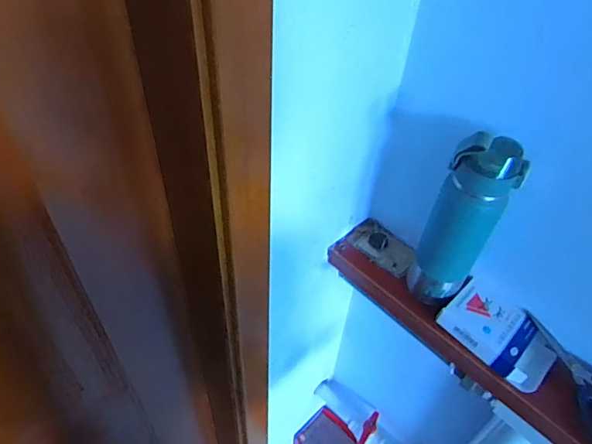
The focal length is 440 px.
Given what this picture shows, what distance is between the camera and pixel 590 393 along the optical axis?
540mm

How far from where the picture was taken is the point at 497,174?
1.566 ft

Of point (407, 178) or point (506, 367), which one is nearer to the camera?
point (506, 367)

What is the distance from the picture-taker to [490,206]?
0.502 metres

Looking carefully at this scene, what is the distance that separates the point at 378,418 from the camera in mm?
1097

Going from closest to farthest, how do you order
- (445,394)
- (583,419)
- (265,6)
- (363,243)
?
(265,6) → (583,419) → (363,243) → (445,394)

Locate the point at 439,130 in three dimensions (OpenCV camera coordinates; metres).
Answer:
(0.190, -0.121, 0.572)

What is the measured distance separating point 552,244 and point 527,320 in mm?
132

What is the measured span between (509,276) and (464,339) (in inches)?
4.36

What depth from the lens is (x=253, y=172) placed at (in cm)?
44.4

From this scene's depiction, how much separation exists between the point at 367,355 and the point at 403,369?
0.094 m

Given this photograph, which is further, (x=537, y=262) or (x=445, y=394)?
(x=445, y=394)

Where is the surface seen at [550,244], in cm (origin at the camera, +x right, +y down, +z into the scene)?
(31.6, 2.7, 52.7)

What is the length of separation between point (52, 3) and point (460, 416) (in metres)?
1.061

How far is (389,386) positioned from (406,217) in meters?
0.574

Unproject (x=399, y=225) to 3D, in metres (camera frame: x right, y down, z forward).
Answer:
(0.169, 0.006, 0.706)

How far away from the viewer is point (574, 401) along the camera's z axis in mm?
540

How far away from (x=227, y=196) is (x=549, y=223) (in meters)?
0.379

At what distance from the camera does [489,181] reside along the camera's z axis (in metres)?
0.486

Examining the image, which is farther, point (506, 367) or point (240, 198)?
point (506, 367)

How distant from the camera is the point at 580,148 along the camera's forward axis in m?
0.420

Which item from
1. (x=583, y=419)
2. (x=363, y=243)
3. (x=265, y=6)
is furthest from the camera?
(x=363, y=243)

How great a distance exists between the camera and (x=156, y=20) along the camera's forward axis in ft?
1.289
